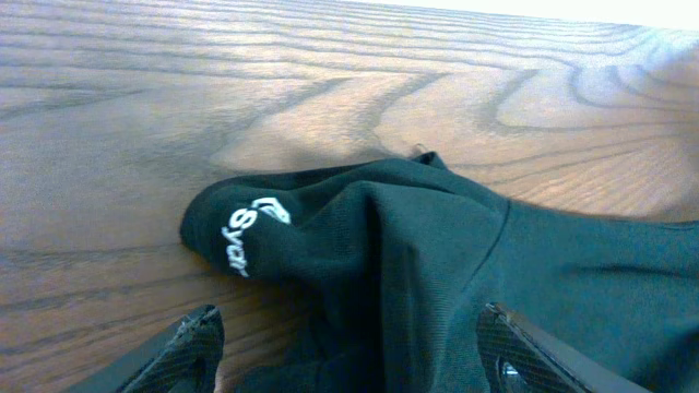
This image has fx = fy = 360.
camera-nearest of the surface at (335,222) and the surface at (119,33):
the surface at (335,222)
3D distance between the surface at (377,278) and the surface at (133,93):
13.6 centimetres
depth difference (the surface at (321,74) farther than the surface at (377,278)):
5.8 centimetres
